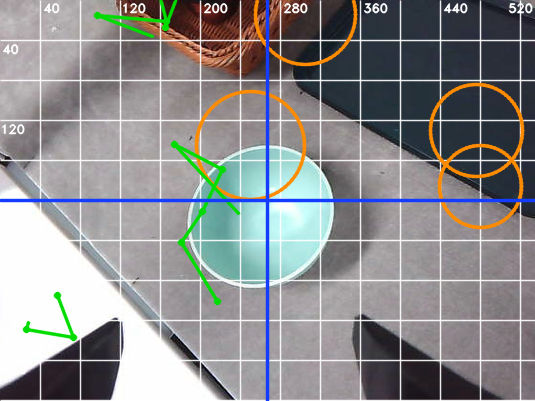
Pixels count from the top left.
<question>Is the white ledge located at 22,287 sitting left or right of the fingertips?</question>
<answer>left</answer>
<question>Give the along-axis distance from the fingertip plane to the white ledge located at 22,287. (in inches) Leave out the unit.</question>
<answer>11.7</answer>
